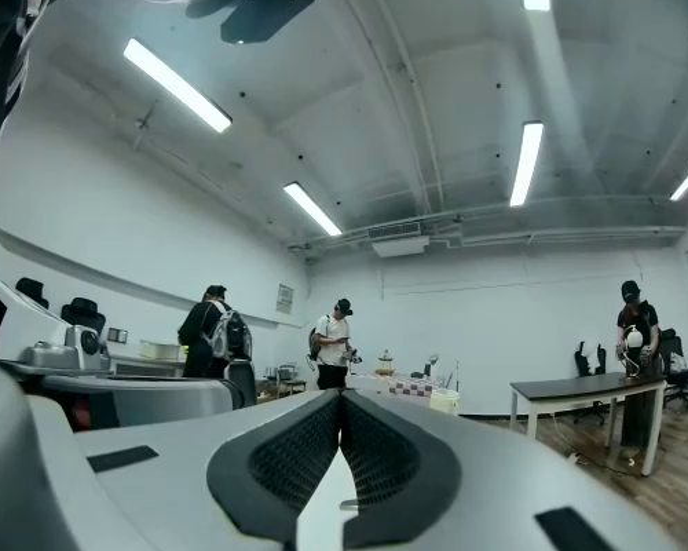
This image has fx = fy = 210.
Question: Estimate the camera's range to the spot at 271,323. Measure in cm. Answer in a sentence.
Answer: The distance between the lens and the spot at 271,323 is 366.5 centimetres.

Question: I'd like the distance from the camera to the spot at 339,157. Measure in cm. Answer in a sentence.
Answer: The spot at 339,157 is at a depth of 254.3 centimetres.

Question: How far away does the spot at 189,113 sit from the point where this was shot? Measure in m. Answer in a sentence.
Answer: The camera sees the spot at 189,113 at a depth of 1.710 metres.

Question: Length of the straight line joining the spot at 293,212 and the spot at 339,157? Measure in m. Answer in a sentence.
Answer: A string stretched from the spot at 293,212 to the spot at 339,157 would measure 1.341 metres.

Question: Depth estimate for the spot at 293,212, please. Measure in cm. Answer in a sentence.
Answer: Along the camera's viewing axis, the spot at 293,212 is 350.4 centimetres out.

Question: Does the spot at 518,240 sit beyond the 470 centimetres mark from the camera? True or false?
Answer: false

